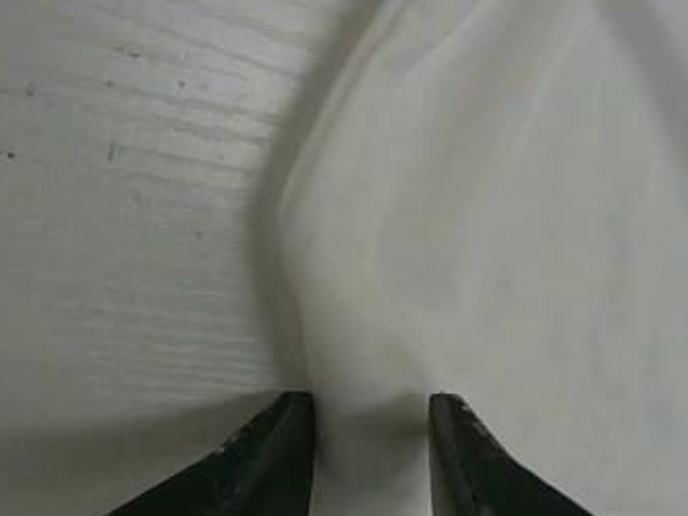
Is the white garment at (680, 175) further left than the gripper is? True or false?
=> False
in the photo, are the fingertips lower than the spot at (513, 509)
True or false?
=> False
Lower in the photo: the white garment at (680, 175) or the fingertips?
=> The fingertips
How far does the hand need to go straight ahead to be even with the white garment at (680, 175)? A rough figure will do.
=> 6 centimeters
